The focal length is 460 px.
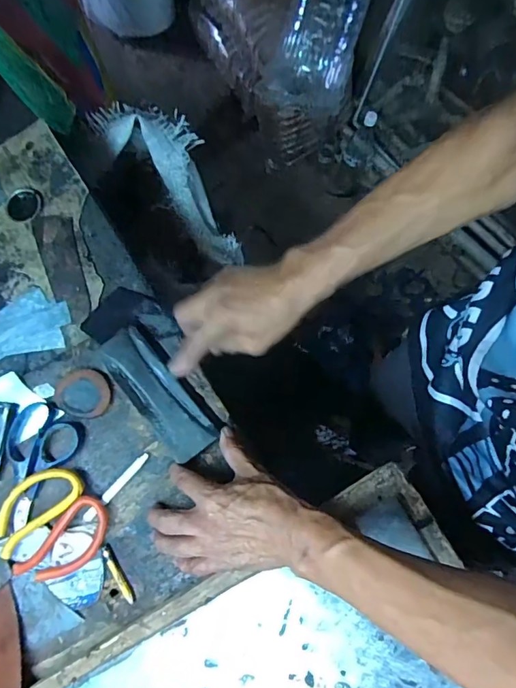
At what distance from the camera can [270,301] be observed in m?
0.420

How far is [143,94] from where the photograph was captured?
1.679 m

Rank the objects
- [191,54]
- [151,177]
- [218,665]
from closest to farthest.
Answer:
1. [218,665]
2. [151,177]
3. [191,54]

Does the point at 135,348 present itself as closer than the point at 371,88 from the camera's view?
Yes

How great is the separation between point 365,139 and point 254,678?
4.471 feet

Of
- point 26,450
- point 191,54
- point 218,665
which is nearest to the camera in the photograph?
point 218,665

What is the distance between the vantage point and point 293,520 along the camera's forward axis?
372mm

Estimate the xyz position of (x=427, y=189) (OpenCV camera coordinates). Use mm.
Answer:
(139, -127, 386)

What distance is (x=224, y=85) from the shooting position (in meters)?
1.653

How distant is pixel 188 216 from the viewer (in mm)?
768

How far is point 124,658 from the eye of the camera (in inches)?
15.80

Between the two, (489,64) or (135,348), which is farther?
(489,64)

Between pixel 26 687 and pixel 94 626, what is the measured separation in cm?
7.3

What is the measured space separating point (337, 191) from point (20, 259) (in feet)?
3.805

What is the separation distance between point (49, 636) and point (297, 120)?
1332mm

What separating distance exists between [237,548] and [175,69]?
1.684m

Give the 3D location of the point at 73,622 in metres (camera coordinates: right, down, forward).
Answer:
(-0.177, 0.268, 0.434)

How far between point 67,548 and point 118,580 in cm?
5.9

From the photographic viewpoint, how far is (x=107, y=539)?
44.9cm

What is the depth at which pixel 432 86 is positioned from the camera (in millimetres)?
1379

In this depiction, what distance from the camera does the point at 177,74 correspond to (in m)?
1.643

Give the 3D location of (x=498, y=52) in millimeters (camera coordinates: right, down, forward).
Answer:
(678, -820, 1338)

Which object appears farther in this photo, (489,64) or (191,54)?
(191,54)
